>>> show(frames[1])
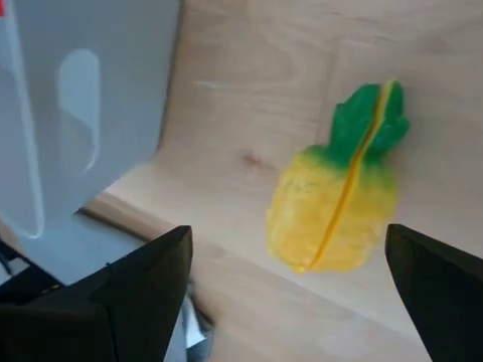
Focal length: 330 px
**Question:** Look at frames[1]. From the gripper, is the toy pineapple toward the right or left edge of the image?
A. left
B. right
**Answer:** B

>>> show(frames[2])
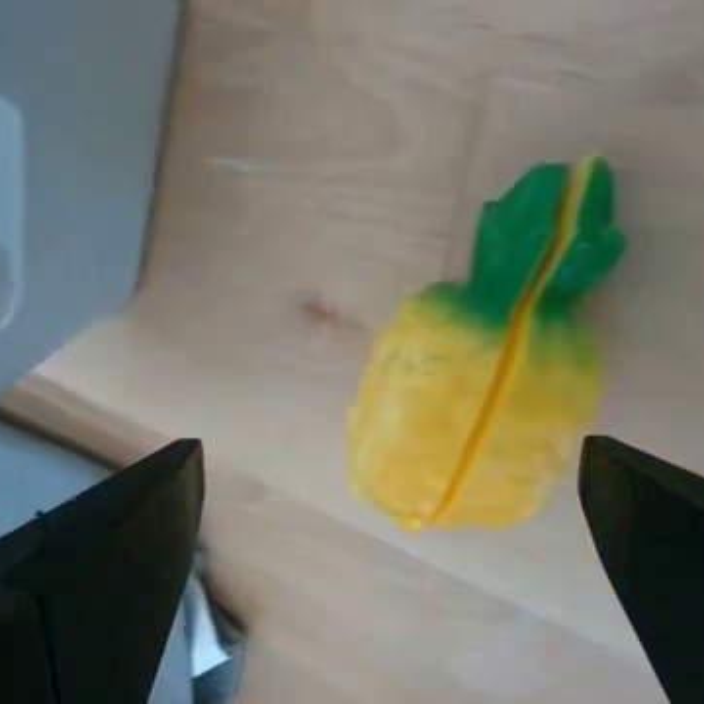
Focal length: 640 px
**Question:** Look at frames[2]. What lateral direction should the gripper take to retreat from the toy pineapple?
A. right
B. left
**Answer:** B

